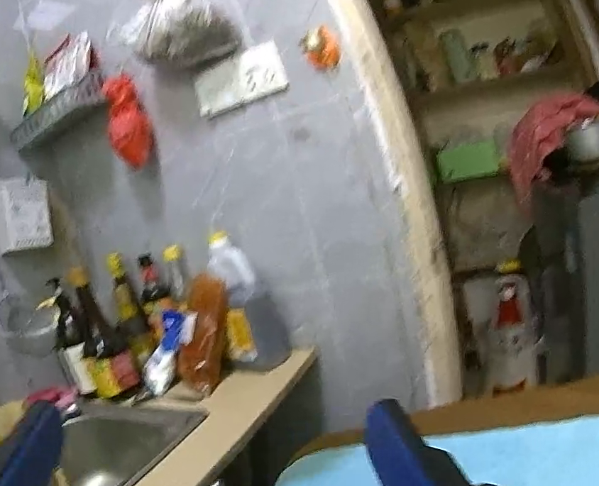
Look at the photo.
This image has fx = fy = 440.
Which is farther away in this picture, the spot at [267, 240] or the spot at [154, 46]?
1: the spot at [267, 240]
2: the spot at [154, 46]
1
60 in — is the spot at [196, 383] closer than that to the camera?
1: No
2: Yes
2
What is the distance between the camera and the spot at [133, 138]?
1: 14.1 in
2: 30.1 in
2
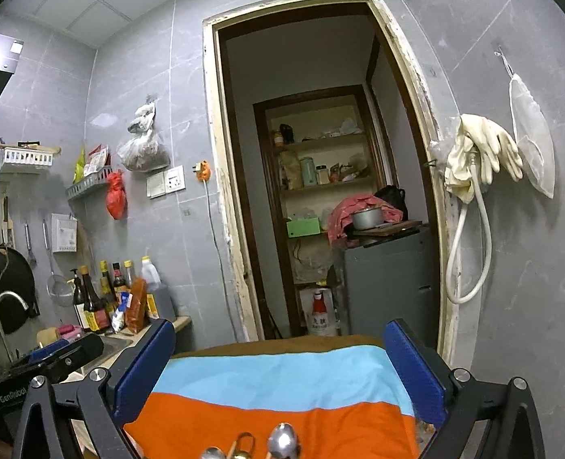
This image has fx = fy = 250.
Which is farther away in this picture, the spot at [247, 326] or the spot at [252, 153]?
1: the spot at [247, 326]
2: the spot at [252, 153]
2
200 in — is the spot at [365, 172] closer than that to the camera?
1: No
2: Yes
2
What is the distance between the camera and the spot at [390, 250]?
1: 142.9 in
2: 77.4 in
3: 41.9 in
3
